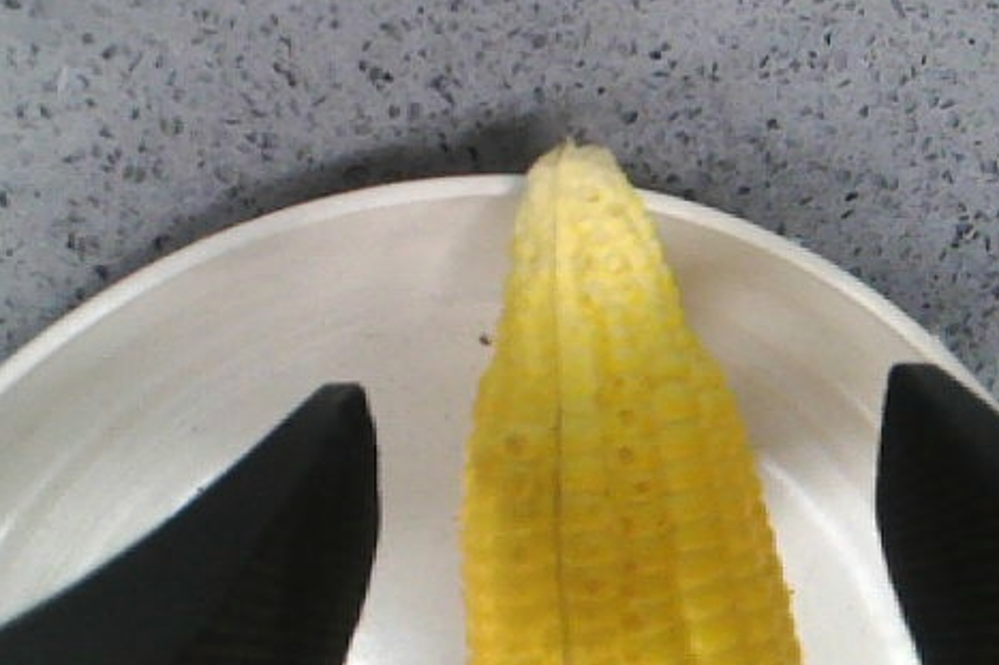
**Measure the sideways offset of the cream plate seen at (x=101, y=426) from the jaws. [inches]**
3.0 inches to the left

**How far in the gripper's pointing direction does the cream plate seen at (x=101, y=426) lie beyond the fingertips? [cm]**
approximately 3.4 centimeters

